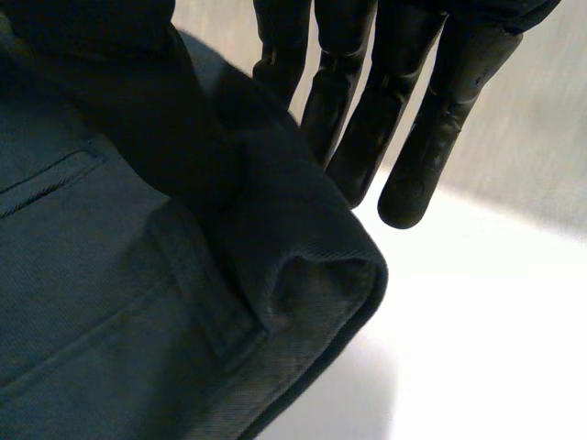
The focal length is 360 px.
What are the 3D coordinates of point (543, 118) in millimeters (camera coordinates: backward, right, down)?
(-483, 341, -133)

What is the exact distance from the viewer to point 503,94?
49.4 centimetres

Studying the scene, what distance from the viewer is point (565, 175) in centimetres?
49.2

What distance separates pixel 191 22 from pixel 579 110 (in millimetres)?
632

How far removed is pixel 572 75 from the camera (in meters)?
0.455

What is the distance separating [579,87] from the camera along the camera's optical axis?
17.97 inches

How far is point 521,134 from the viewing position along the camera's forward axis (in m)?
0.499

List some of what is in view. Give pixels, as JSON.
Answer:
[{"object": "folded hem", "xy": [303, 266]}]

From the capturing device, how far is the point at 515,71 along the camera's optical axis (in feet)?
1.572

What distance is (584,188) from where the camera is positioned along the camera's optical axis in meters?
0.487

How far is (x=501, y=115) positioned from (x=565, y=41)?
0.105m

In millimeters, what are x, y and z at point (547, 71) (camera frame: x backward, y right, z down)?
(-465, 334, -189)

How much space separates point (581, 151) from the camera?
0.476 metres
